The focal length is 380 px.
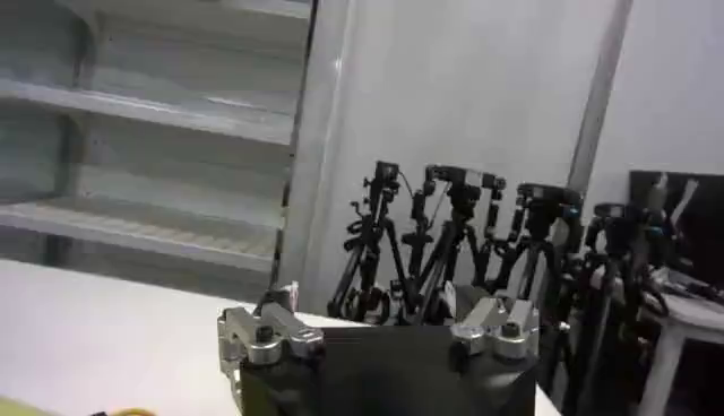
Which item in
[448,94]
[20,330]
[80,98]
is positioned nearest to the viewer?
[20,330]

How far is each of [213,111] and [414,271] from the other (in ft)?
3.149

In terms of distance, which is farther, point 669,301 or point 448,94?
point 448,94

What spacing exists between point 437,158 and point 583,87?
0.680 meters

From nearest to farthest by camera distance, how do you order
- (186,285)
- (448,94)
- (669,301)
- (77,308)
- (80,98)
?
1. (77,308)
2. (80,98)
3. (669,301)
4. (186,285)
5. (448,94)

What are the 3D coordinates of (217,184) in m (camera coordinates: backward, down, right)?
(-1.405, -0.113, -0.560)

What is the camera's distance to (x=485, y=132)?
1592mm

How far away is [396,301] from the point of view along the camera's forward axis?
1.222 metres

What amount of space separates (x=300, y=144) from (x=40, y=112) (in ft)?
3.393

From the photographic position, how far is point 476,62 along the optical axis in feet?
5.082

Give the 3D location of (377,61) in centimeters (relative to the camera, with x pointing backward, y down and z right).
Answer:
(-154.3, -63.3, 4.3)

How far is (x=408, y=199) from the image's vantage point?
1601mm

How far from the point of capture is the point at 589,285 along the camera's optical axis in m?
1.230

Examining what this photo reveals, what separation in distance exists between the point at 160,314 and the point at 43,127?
4.070 feet

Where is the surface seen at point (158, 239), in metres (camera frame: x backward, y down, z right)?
(-1.065, 0.069, -0.594)

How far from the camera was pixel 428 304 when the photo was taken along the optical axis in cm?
116.8

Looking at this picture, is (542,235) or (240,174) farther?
(240,174)

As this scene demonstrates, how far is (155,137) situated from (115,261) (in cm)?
49.1

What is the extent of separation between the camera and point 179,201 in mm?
1414

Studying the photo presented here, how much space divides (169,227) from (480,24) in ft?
4.634

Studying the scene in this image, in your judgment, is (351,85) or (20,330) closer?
(20,330)

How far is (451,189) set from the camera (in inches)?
48.05

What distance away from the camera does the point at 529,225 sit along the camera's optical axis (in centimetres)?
122.0
